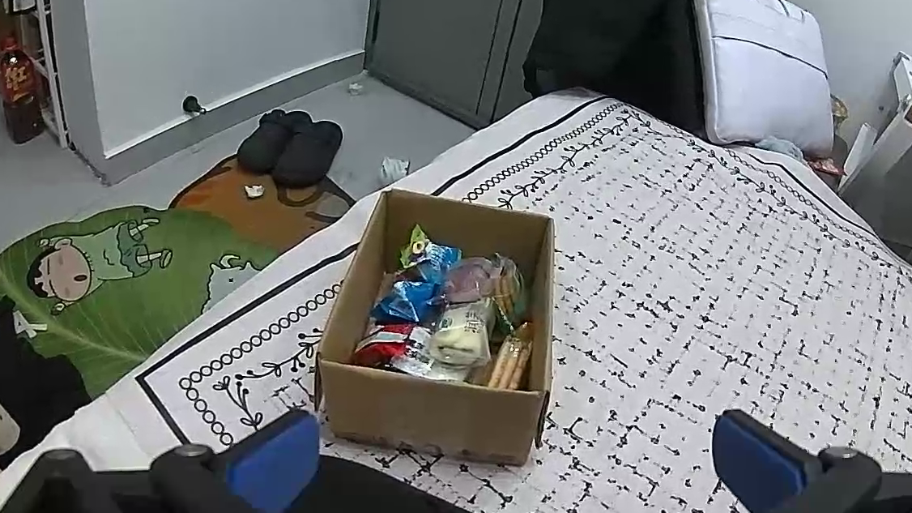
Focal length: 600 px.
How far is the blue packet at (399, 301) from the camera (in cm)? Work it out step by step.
Actual size ≈ 4.6 cm
Endpoints: (379, 301), (433, 301)
Size in the image = 433 − 379 = 54 px
Distance from the camera = focal length × actual size ÷ size in the image = 600 × 4.6 ÷ 54 = 51.1 cm
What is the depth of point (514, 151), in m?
0.75
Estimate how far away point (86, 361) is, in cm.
85.3
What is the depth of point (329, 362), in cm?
36.8
